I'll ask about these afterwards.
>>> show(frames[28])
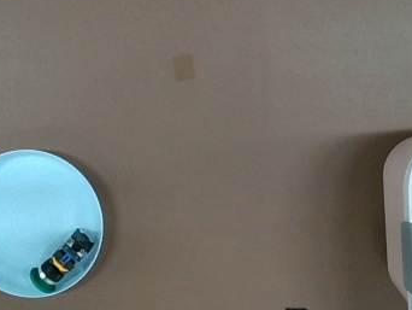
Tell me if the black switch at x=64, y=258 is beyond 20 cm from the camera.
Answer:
yep
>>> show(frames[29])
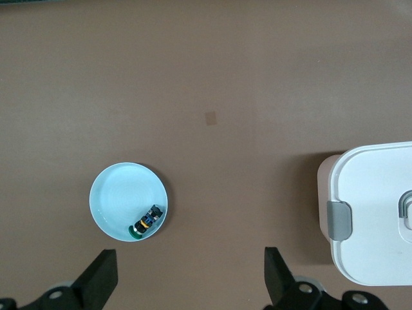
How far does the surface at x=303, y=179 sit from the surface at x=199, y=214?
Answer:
~24.9 cm
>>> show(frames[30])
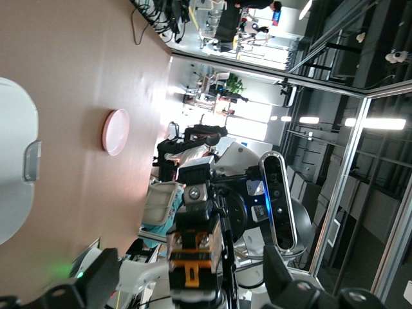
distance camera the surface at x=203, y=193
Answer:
~16.6 cm
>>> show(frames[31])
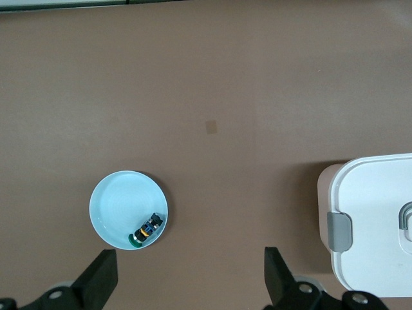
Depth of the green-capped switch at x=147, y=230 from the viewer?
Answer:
~55.0 cm
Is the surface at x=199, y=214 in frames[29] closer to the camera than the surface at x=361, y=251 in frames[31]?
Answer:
nope
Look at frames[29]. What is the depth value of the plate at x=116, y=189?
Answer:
~58.7 cm
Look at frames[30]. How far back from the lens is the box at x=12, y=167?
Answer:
~34.6 cm
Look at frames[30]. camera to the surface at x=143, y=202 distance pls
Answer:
~166.7 cm
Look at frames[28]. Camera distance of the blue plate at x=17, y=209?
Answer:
~57.6 cm
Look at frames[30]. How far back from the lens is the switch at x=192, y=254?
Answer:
~13.4 cm
